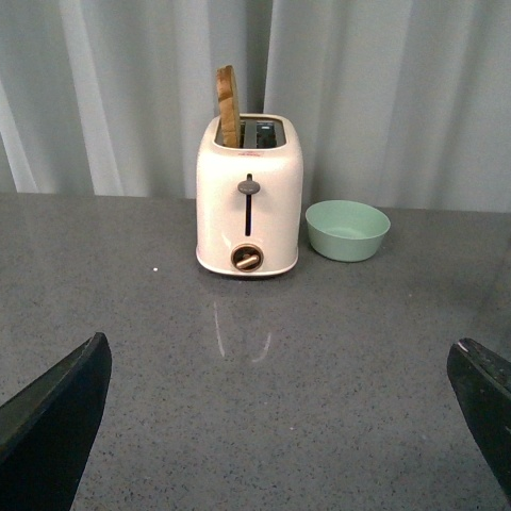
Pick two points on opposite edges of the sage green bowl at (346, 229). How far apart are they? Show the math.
Physical size ≈ 11.2 cm
Edges: (308, 231), (388, 231)
Apparent size = 388 - 308 = 80 px
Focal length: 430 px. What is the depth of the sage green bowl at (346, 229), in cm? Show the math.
Depth = focal length * physical size / apparent size = 430 * 11.2 / 80 = 60.2 cm
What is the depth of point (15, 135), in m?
0.714
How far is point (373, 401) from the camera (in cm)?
39.1
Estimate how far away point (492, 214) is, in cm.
74.5
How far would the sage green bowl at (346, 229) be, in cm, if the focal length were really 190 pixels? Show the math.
Depth = focal length * physical size / apparent size = 190 * 11.2 / 80 = 26.6 cm
